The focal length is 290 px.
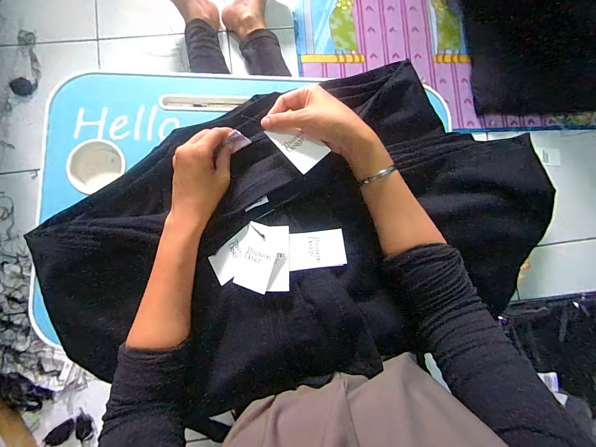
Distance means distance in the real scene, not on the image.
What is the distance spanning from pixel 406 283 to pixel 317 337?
5.01 inches

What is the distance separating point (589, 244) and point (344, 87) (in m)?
0.785

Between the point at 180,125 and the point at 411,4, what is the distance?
0.684m

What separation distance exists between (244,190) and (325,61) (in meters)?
0.503

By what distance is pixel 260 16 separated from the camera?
0.640 meters

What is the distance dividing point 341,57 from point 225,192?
0.534 m

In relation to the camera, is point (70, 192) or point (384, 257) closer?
point (384, 257)

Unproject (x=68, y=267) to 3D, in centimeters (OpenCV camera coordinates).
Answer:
(-28.4, 5.5, 35.7)

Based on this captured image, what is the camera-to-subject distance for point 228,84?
44.5cm

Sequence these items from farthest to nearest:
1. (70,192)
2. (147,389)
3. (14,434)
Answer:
(14,434) → (70,192) → (147,389)

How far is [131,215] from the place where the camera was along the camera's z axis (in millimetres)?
379

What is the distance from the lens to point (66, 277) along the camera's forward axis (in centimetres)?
35.7

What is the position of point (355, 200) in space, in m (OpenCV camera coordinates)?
(0.073, -0.029, 0.368)

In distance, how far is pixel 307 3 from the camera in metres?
0.713

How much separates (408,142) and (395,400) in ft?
1.022

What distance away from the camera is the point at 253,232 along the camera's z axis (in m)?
0.359

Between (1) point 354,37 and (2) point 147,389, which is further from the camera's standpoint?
(1) point 354,37

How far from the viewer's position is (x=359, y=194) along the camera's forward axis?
365 millimetres

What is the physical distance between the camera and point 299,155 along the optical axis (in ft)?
1.170

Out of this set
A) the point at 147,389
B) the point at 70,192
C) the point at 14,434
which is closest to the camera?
the point at 147,389

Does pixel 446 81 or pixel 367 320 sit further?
pixel 446 81

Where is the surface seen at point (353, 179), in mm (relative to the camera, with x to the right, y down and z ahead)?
(71, -55, 364)

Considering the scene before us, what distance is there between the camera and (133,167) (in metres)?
0.405
